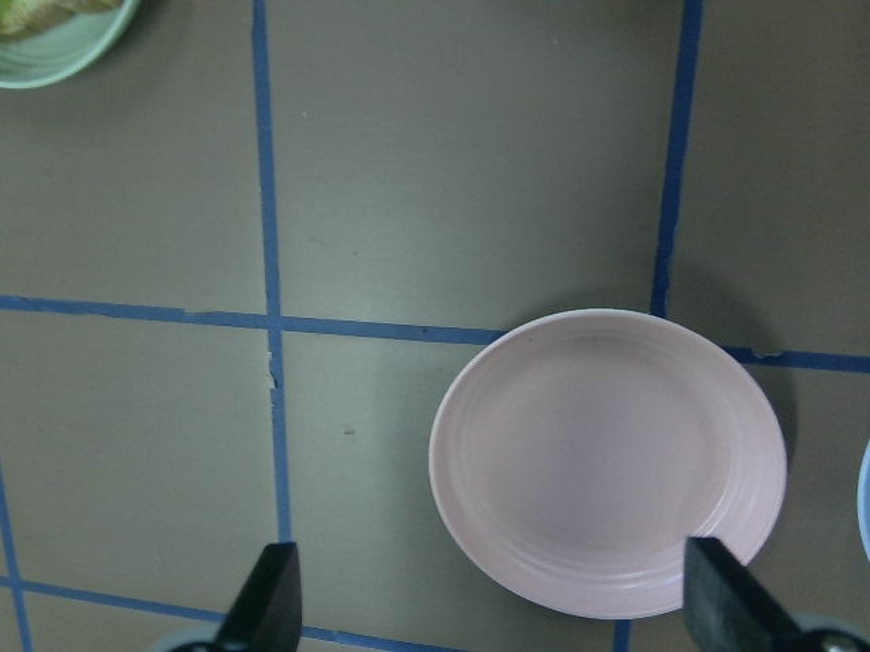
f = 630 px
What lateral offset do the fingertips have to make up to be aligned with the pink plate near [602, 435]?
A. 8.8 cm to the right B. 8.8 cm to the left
A
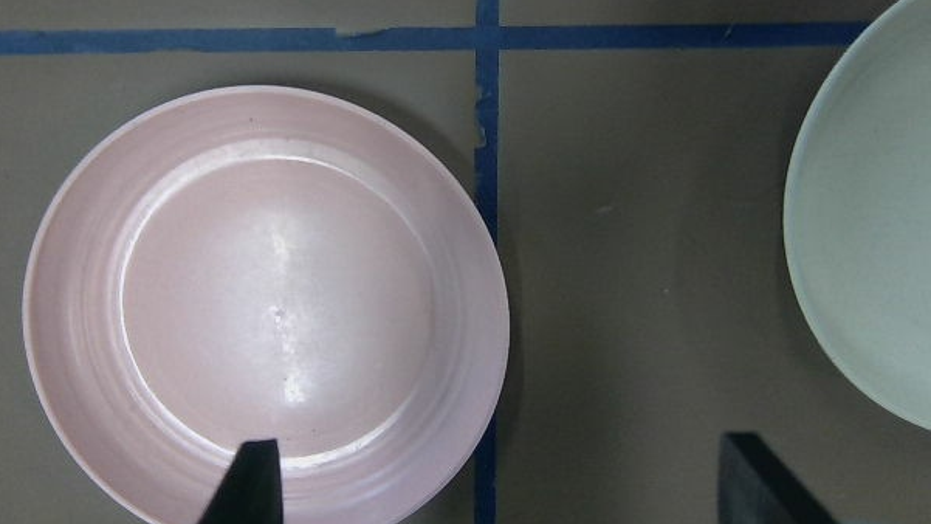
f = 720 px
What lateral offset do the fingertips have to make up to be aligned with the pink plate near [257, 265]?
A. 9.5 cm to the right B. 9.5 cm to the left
B
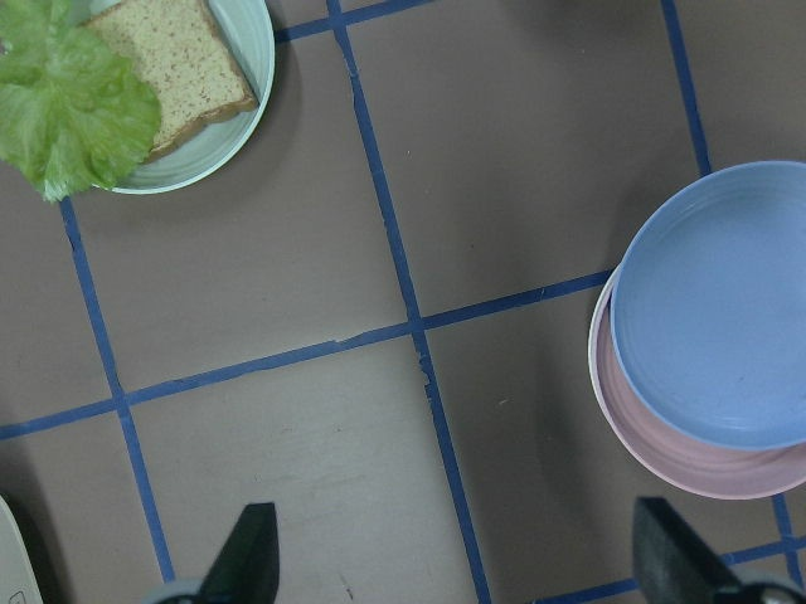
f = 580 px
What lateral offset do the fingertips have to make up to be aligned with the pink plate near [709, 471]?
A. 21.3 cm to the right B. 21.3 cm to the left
A
